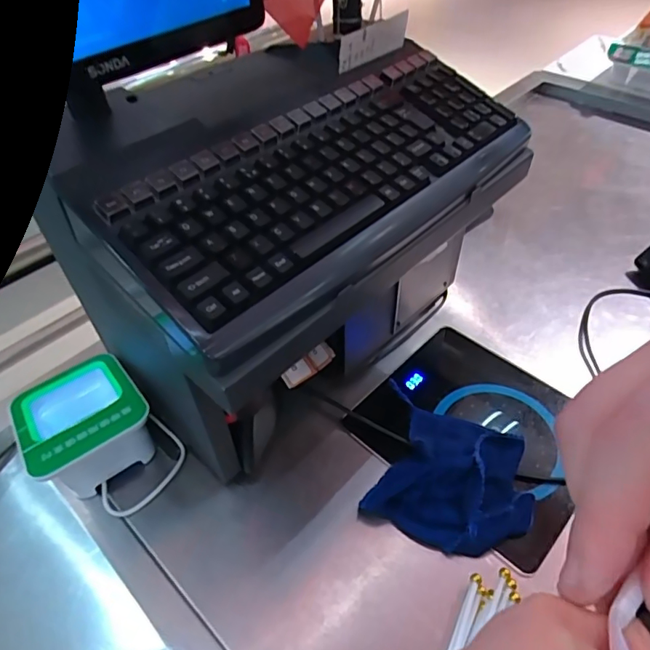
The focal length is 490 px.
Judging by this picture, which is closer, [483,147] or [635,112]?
[483,147]

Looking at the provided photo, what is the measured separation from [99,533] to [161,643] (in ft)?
0.392

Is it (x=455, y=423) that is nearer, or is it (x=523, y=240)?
(x=455, y=423)

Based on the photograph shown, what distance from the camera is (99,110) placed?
0.372m

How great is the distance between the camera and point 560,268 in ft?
2.262

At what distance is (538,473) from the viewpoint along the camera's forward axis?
48.4 centimetres

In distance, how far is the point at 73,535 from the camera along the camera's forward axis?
46.5 cm

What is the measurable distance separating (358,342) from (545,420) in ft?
0.710

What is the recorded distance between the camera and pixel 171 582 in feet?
1.404

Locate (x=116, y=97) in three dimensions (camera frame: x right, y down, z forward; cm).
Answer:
(-16.3, -17.9, 38.3)

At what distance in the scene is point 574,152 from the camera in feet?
3.020

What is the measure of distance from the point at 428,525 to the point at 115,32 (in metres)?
0.506

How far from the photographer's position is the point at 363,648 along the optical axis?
0.397 m

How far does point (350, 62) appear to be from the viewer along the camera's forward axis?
1.495 feet

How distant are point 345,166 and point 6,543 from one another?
48.1 centimetres

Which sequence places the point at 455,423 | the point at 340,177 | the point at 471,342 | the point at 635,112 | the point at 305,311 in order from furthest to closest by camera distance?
the point at 635,112, the point at 471,342, the point at 455,423, the point at 340,177, the point at 305,311

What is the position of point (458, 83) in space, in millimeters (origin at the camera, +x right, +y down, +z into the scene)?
(127, -229, 464)

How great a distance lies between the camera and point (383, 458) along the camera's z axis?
1.650ft

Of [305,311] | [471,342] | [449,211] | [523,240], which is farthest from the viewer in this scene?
[523,240]

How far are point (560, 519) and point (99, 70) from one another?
20.22 inches

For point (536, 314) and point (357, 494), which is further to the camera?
point (536, 314)

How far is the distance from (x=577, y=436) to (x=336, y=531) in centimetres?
36.7

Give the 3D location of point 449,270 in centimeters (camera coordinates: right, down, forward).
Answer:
(16.1, -7.0, 63.1)
